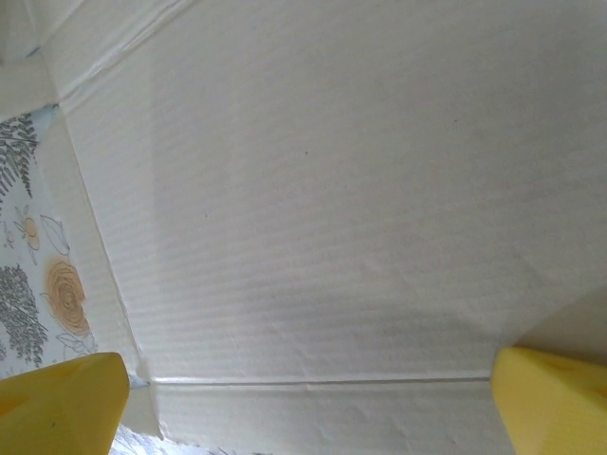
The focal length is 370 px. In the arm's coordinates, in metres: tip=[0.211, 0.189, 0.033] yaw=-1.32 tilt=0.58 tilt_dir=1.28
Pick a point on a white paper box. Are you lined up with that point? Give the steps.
White paper box: pixel (332, 190)
Where the gripper would land: (346, 332)
Offset right in the image: about -0.004 m
Offset up in the image: about 0.043 m
Image right, in the arm's axes = (cos(yaw), sin(yaw)) = (cos(-1.32), sin(-1.32)) = (0.248, -0.969)
Image up, in the arm's axes = (-sin(yaw), cos(yaw)) = (0.969, 0.248)
Move = offset right * image right + offset up * image up = -0.004 * (0.248, -0.969) + 0.043 * (0.969, 0.248) = (0.041, 0.015) m
Goal = tip + move = (0.211, 0.189) + (0.041, 0.015) = (0.252, 0.204) m
Distance to move = sqrt(0.041^2 + 0.015^2) = 0.044 m
Lined up (within 0.02 m)? 0.044 >= 0.02, so no
